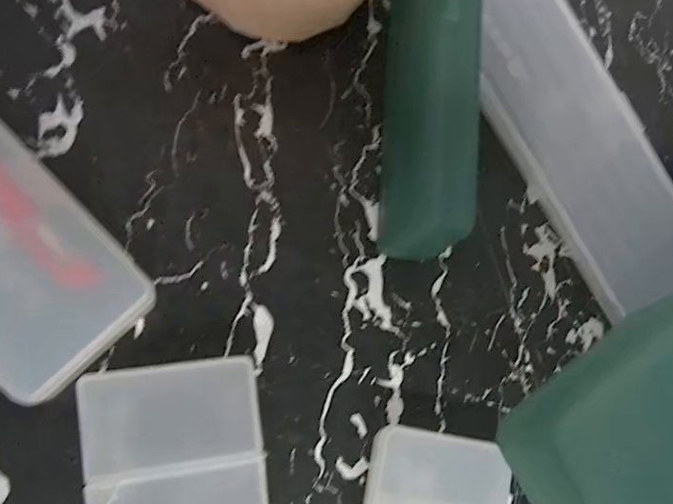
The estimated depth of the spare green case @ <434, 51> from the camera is 293 millimetres.
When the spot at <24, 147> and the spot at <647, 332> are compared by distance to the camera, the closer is the spot at <647, 332>.
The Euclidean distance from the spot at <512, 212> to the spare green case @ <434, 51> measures 104 millimetres.
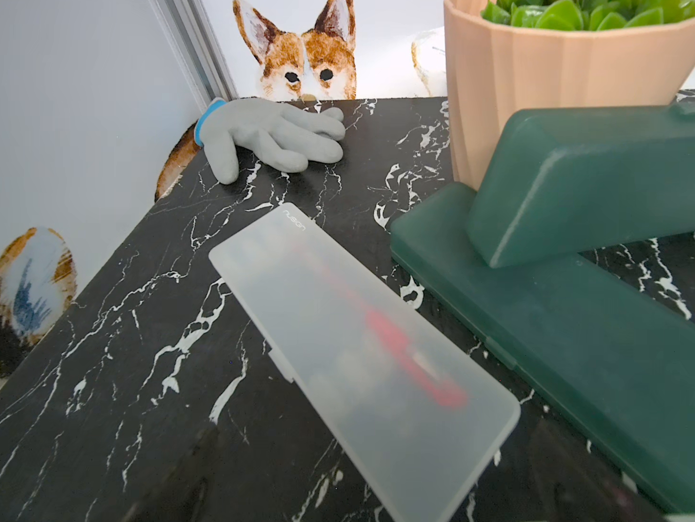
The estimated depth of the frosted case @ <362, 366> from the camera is 159 millimetres.
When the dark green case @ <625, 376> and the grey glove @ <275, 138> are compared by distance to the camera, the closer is the dark green case.
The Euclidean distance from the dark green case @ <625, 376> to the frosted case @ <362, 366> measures 117 millimetres.
